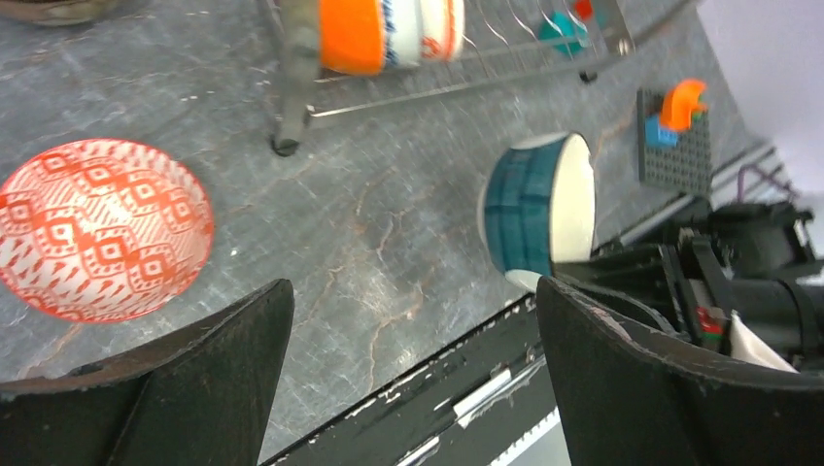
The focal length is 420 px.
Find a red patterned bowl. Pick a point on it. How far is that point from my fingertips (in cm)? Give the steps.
Where the fingertips would meet: pixel (412, 287), depth: about 14.9 cm
Red patterned bowl: pixel (107, 222), depth: about 30.0 cm
Ahead = object depth - fingertip depth = 30.0 - 14.9 = 15.1 cm
Right of the fingertips: about -22.2 cm
Down from the fingertips: about -2.7 cm
Total distance = sqrt(ahead^2 + right^2 + down^2) = sqrt(15.1^2 + (-22.2)^2 + (-2.7)^2) = 27.0 cm
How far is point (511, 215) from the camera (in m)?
0.263
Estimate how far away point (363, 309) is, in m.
0.374
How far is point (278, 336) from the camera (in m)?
0.131
